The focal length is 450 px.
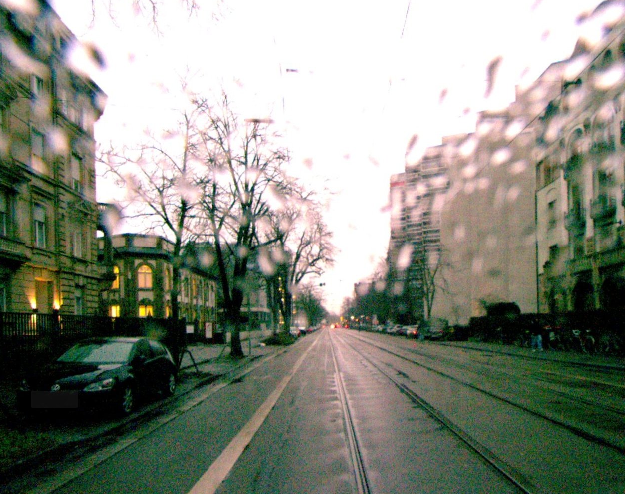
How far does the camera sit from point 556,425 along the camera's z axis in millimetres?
6424

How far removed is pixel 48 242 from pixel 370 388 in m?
21.5

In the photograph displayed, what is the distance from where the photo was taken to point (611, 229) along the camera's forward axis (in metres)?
27.4

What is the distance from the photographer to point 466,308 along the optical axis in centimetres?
6300

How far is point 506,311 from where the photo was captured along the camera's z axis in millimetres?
32364

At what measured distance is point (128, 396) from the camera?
8.57 metres

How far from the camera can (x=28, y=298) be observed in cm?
2348

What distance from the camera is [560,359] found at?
678 inches

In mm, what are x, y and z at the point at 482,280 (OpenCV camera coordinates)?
(19427, 3789, 50442)

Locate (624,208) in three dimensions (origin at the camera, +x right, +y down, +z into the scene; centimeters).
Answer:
(1773, -220, 2495)

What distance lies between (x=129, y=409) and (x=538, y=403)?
26.2 feet

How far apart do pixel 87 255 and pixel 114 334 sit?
11580mm

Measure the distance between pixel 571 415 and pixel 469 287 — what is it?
194ft

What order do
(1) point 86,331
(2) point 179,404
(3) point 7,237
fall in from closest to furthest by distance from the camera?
1. (2) point 179,404
2. (1) point 86,331
3. (3) point 7,237

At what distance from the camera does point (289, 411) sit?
838cm

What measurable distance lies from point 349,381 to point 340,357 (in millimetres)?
9465

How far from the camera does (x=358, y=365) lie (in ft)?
56.8

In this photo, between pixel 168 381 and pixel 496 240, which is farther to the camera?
pixel 496 240

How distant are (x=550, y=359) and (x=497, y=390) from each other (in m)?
9.09

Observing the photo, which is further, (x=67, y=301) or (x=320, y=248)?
(x=320, y=248)

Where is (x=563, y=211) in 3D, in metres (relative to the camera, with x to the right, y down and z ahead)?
(18.53, -2.60, 32.76)

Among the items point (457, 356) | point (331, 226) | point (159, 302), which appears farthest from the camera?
point (331, 226)

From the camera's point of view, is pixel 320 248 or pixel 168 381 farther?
pixel 320 248
